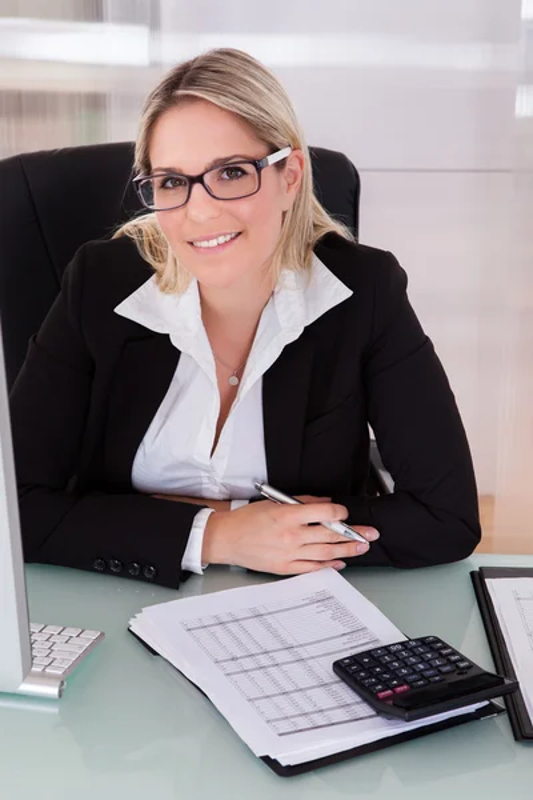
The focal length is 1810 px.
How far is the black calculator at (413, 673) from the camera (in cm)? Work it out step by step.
Edge pixels: (333, 664), (516, 686)
Physical size ~ 16.2 cm
Size in pixels = sqrt((516 - 333)**2 + (686 - 664)**2) = 184 px
Distance from the camera = focal length * physical size / size in pixels = 1810 * 16.2 / 184 = 159.4 cm
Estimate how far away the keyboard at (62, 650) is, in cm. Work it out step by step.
Edge pixels: (30, 635), (102, 635)
Physical size ~ 6.7 cm
Size in pixels = 102 - 30 = 72 px
Distance from the camera = focal length * physical size / size in pixels = 1810 * 6.7 / 72 = 168.4 cm
